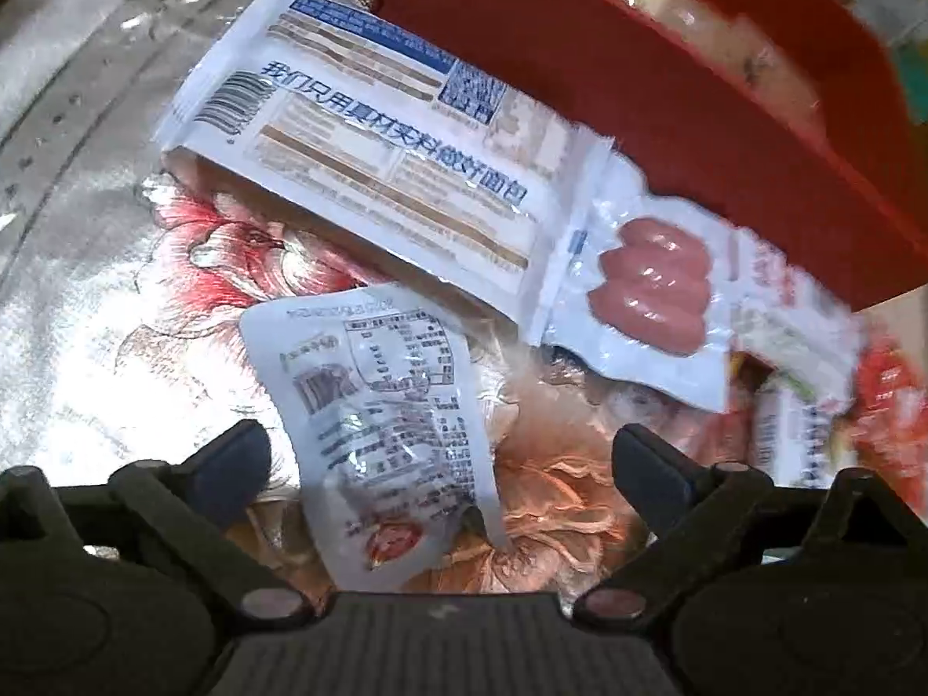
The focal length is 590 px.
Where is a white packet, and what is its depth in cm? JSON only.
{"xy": [369, 380], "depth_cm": 17.3}
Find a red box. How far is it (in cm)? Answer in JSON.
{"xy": [853, 211], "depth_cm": 21.4}
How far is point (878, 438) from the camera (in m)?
0.24
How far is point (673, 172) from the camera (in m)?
0.23
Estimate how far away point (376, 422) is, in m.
0.17
